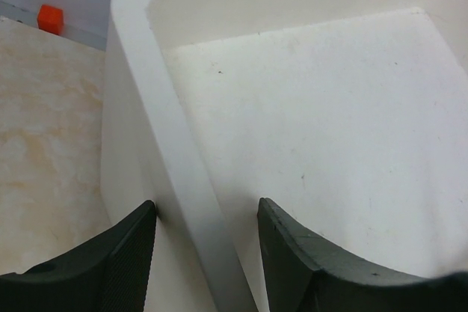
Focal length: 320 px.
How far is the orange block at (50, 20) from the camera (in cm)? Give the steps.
Actual size ≈ 3.3 cm
Opposite edges: (47, 31), (55, 7)
Size in pixels = sqrt((55 - 47)^2 + (31 - 7)^2) = 25 px
Depth = focal length * actual size / size in pixels = 320 * 3.3 / 25 = 42.2 cm
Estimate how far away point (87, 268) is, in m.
0.071
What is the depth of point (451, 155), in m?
0.210
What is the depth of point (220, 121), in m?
0.165
